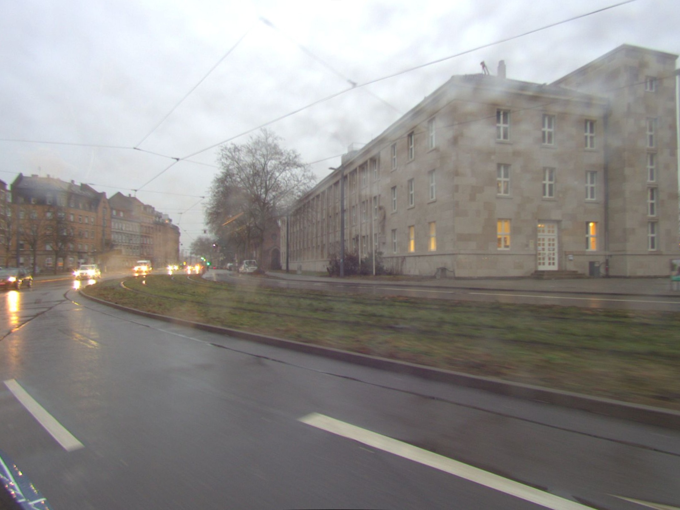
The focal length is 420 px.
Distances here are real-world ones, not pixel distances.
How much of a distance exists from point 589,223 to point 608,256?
8.34 ft

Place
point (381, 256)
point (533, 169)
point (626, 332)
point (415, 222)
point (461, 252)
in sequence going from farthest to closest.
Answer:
point (381, 256), point (415, 222), point (533, 169), point (461, 252), point (626, 332)

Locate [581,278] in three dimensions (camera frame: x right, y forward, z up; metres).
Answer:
(15.39, 27.09, -1.48)

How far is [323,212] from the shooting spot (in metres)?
59.9

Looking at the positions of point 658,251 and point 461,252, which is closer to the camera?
point 461,252

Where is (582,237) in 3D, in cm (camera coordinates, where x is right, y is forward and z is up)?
(1674, 2928, 115)

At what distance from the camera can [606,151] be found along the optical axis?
29.9 m

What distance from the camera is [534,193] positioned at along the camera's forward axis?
28.2 m

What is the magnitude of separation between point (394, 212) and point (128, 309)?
992 inches

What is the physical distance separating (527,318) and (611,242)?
24351mm

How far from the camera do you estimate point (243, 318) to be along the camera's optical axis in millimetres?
10919

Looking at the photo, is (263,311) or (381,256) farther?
(381,256)

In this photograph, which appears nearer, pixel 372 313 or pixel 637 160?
pixel 372 313

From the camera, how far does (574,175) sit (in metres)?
29.3

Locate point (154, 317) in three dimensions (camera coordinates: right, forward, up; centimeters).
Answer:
(-491, 1118, -161)

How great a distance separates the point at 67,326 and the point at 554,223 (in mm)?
28674

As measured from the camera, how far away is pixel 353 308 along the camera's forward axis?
12.6m

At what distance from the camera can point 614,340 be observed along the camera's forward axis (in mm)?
7362

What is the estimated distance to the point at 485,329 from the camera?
343 inches

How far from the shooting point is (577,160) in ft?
96.5

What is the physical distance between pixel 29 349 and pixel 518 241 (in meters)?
26.7

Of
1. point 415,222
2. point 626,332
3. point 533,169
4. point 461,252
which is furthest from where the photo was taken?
point 415,222

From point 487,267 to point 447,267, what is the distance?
2496 millimetres
